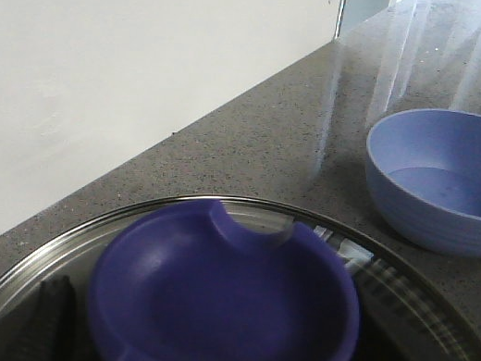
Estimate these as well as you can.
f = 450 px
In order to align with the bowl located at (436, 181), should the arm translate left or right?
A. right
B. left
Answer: A
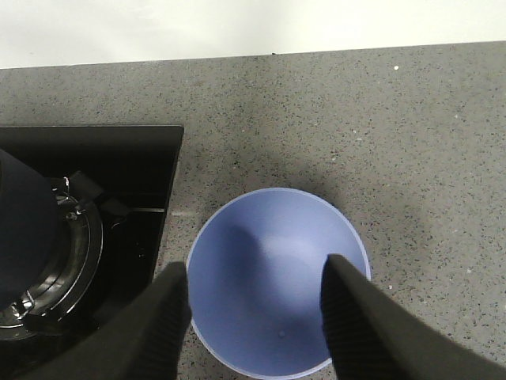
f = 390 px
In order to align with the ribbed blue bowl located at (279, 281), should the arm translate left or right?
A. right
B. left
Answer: A
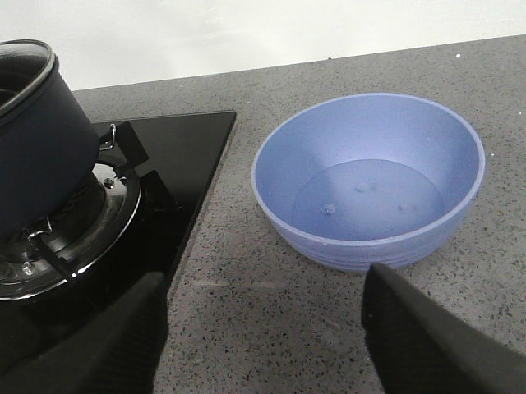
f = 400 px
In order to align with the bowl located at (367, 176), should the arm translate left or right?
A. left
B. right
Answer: B
